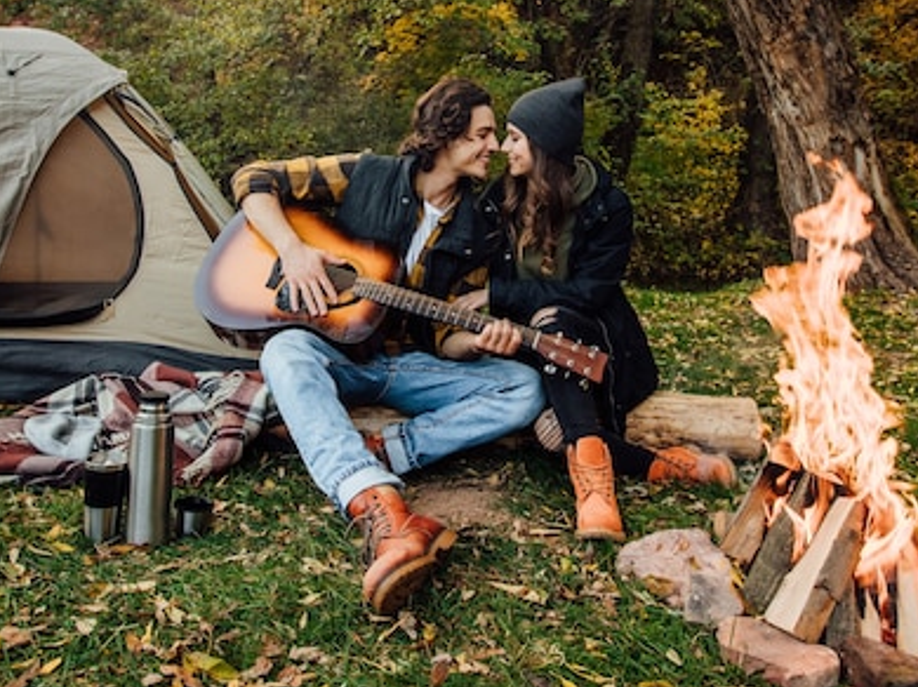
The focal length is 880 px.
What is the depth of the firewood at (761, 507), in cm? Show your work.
Endpoints: (779, 463), (730, 560)
Physical span ≈ 30.5 cm
Apparent span = sqrt((779 - 730)^2 + (560 - 463)^2) = 109 px
Distance = focal length * physical span / apparent span = 880 * 30.5 / 109 = 246.2 cm
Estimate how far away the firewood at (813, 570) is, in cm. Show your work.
Endpoints: (861, 502), (783, 631)
Physical span ≈ 36.5 cm
Apparent span = sqrt((861 - 783)^2 + (631 - 502)^2) = 151 px
Distance = focal length * physical span / apparent span = 880 * 36.5 / 151 = 212.7 cm
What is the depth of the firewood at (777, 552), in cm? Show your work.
Endpoints: (810, 479), (748, 609)
Physical span ≈ 37.4 cm
Apparent span = sqrt((810 - 748)^2 + (609 - 479)^2) = 144 px
Distance = focal length * physical span / apparent span = 880 * 37.4 / 144 = 228.6 cm
